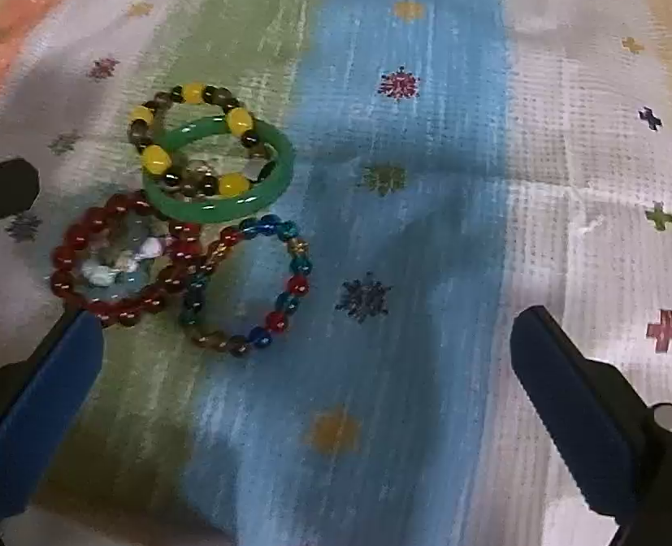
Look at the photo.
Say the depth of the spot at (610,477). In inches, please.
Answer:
roughly 2.8 in
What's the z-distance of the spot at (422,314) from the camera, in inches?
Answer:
roughly 8.2 in
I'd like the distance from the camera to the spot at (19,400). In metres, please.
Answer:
roughly 0.073 m
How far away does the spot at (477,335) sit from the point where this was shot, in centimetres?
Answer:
roughly 20.2 cm
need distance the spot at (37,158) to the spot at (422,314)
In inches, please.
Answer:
roughly 9.3 in
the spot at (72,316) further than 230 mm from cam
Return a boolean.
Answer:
false
